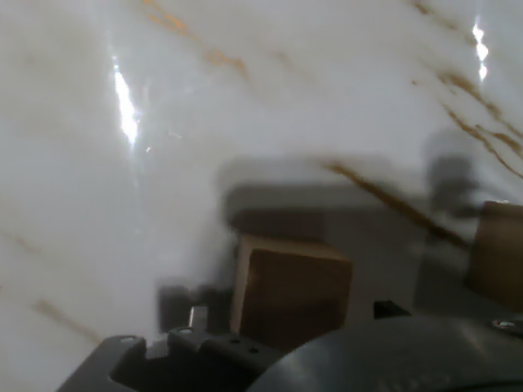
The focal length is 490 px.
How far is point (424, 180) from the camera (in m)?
0.275
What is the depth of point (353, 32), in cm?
26.8
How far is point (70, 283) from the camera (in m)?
0.270
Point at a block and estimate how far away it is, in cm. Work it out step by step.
Pixel: (509, 260)
Opposite edges: (506, 306), (522, 207)
Apparent size = √((522 - 506)² + (306 - 207)²) = 100 px
Real size ≈ 5.0 cm
Depth = focal length × real size / apparent size = 490 × 5.0 / 100 = 24.5 cm
